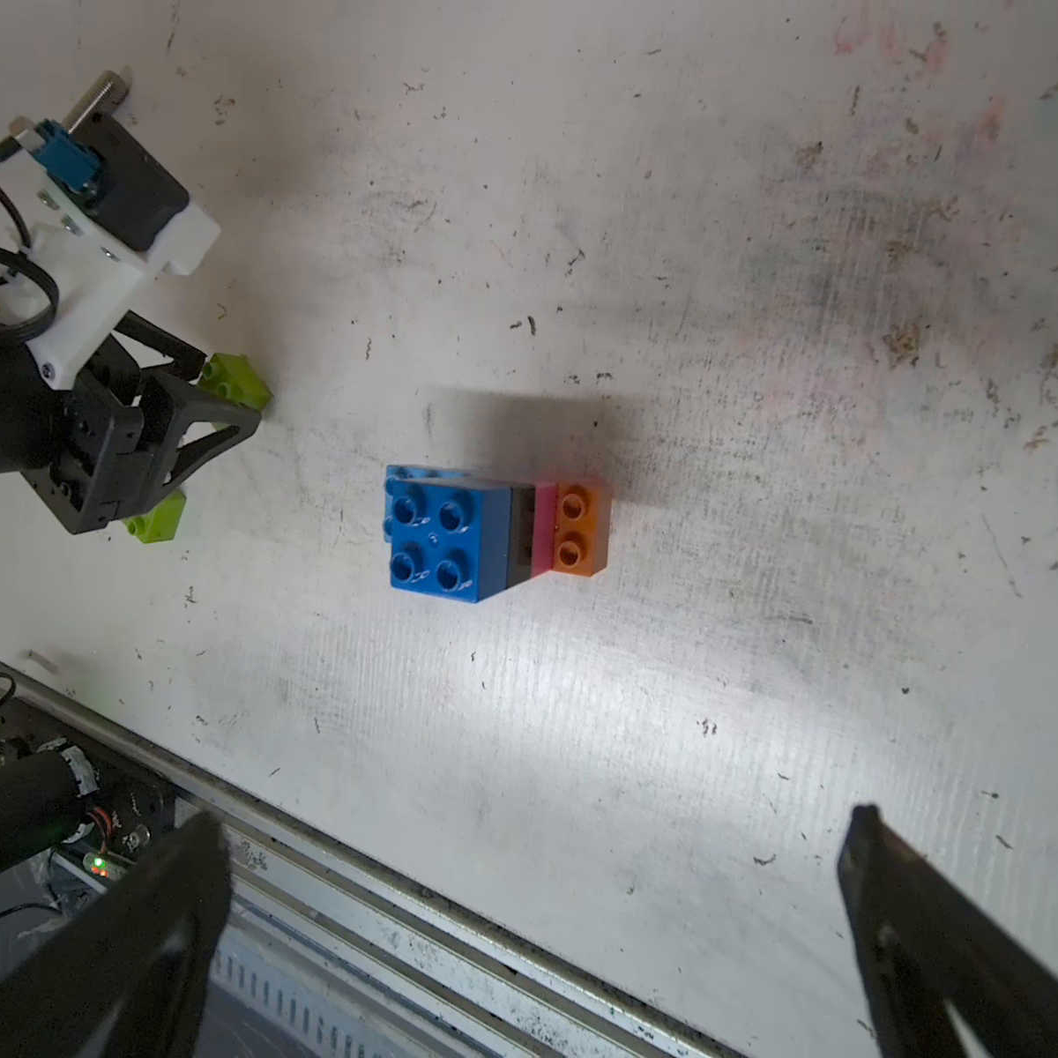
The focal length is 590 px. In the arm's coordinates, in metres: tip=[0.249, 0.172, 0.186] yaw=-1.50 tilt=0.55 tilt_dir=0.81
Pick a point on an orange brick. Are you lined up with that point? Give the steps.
Orange brick: at (582, 497)
Spot straight below the gripper: (694, 616)
Gap right in the image ≈ -0.035 m
Gap up in the image ≈ 0.050 m
Image right, in the arm's axes = (cos(yaw), sin(yaw)) = (cos(-1.50), sin(-1.50)) = (0.071, -0.997)
Image up, in the arm's axes = (-sin(yaw), cos(yaw)) = (0.997, 0.071)
Move = gap right × image right + gap up × image up = -0.035 × (0.071, -0.997) + 0.050 × (0.997, 0.071) = (0.047, 0.038) m
Goal = tip + move = (0.249, 0.172) + (0.047, 0.038) = (0.296, 0.210) m
Distance to move = √(0.047² + 0.038²) = 0.060 m
Lined up (within 0.02 m)? 0.060 ≥ 0.02, so no
